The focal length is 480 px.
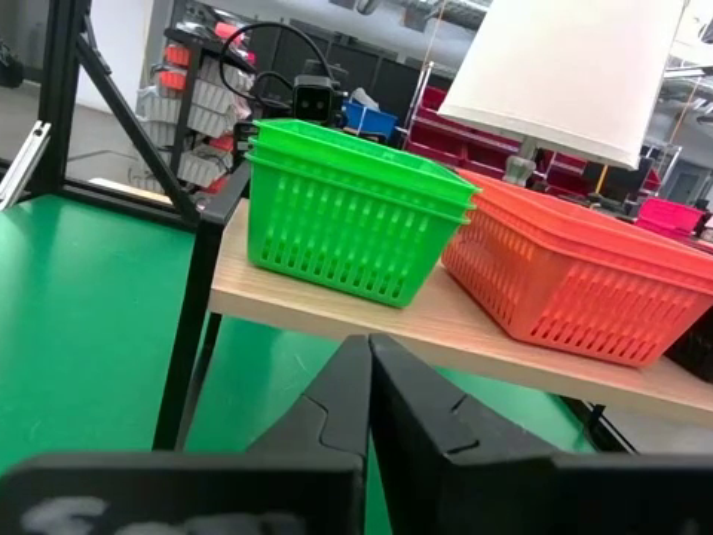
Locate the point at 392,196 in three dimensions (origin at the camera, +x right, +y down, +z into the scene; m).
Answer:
(0.016, -0.032, 0.222)

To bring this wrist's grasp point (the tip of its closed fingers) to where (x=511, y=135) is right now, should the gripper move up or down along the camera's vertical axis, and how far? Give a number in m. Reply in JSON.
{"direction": "up", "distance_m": 0.168}

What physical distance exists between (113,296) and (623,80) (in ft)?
1.923

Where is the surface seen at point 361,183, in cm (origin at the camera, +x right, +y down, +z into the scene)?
(0.2, -3.8, 21.8)

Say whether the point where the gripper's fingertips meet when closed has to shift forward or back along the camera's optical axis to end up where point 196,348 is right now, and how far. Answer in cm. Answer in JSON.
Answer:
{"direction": "forward", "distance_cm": 10.6}

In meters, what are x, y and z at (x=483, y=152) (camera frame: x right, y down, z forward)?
(0.903, -0.827, 3.549)

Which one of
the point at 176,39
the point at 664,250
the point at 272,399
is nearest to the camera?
the point at 664,250

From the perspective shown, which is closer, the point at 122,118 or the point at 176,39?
the point at 122,118

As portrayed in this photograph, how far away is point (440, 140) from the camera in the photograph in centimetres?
355.2

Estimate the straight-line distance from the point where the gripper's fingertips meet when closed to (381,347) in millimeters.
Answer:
13

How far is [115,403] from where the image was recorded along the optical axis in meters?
0.326

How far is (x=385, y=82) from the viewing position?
3698 mm

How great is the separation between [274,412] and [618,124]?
0.474 m

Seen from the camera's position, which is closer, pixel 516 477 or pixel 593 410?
pixel 516 477

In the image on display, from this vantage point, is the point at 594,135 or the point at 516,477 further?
the point at 594,135

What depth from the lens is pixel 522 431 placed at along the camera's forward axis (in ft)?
0.212

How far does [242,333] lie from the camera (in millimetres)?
483

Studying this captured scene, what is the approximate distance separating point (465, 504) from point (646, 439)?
554mm

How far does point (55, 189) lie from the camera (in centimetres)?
67.5

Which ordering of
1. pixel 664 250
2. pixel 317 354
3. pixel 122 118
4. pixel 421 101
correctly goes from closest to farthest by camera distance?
pixel 664 250
pixel 317 354
pixel 122 118
pixel 421 101

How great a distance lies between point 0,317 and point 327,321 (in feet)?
1.036

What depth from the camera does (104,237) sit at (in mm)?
598

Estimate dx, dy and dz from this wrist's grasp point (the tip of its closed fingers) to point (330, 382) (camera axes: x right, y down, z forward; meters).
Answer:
(-0.006, -0.001, -0.031)

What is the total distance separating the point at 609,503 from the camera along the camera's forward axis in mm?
37

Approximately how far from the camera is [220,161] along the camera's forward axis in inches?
103.67

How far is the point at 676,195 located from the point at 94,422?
16.484 ft

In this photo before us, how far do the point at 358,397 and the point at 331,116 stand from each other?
21.43 inches
